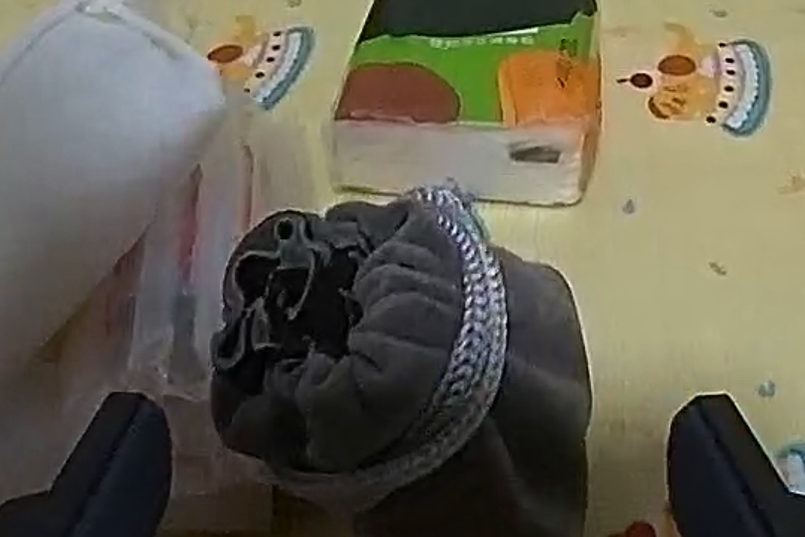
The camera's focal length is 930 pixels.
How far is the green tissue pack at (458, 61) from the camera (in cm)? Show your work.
True size ~ 5.4 cm
Opposite edges: (352, 51), (602, 75)
Apparent size = sqrt((602 - 352)**2 + (75 - 51)**2) = 251 px
Distance = focal length * true size / apparent size = 930 * 5.4 / 251 = 20.0 cm
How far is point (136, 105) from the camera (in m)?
0.144
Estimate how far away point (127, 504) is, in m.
0.095
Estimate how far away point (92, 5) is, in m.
0.173
